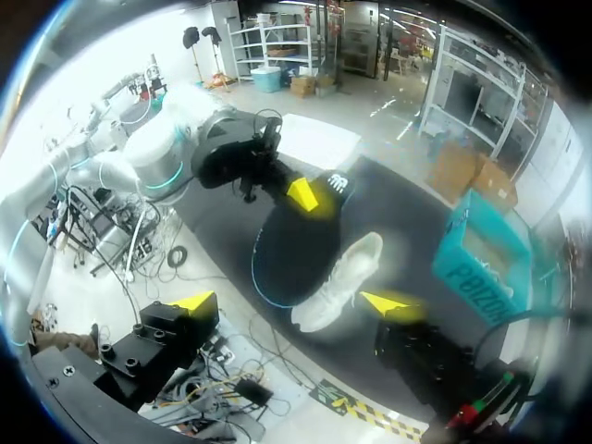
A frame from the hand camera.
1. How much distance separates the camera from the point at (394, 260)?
Approx. 0.50 meters.
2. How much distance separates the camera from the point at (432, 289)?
Approx. 0.44 meters.
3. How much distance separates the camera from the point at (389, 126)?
Approx. 2.32 meters.
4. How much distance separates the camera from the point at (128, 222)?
Approx. 1.50 meters.
